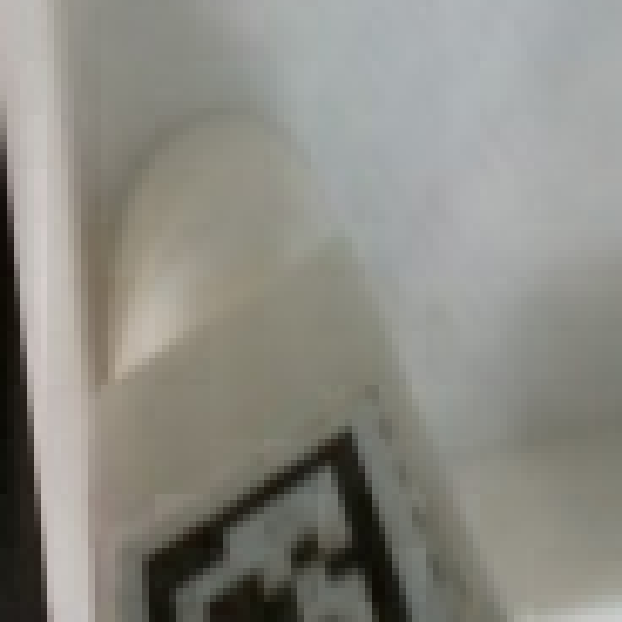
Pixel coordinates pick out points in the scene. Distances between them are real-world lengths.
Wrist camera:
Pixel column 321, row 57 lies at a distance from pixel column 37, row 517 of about 2 in.
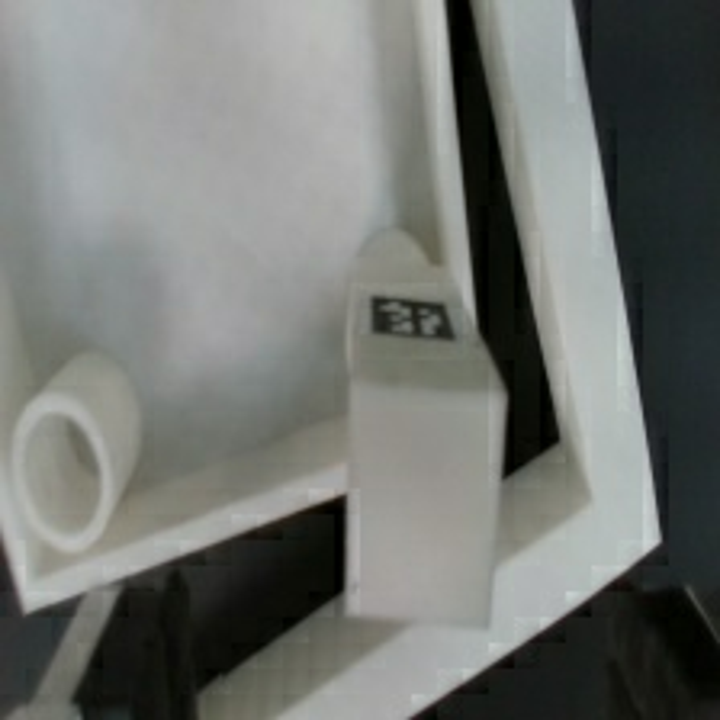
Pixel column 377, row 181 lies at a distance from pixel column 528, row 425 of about 3 in.
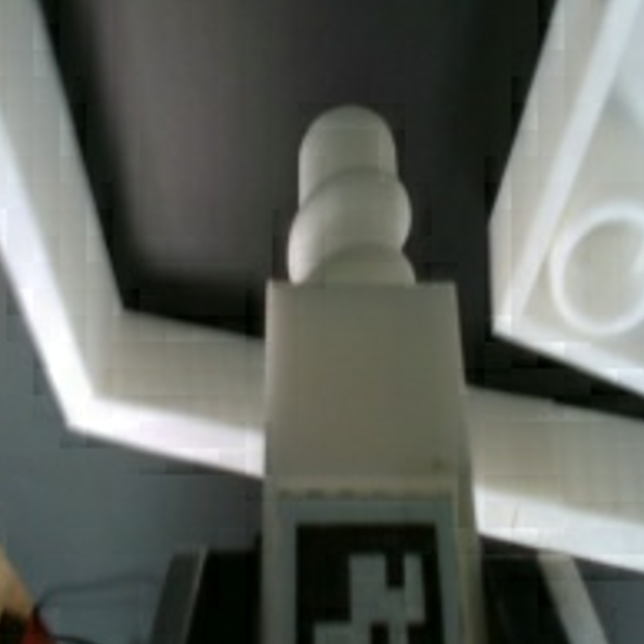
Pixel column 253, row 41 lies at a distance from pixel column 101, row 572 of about 13 in.
